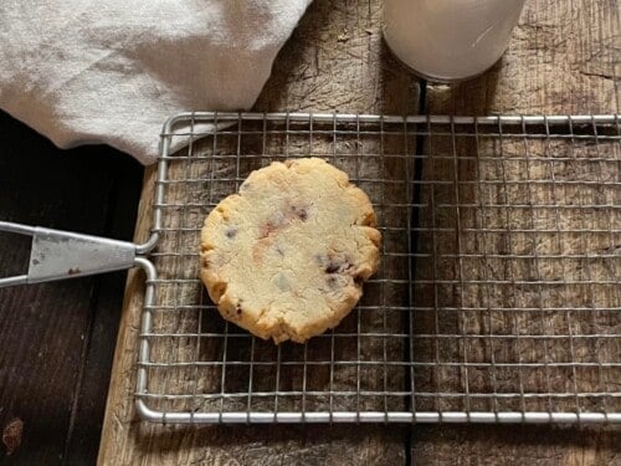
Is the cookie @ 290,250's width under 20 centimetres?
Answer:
yes
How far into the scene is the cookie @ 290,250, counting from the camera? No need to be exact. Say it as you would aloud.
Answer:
fifty-one centimetres
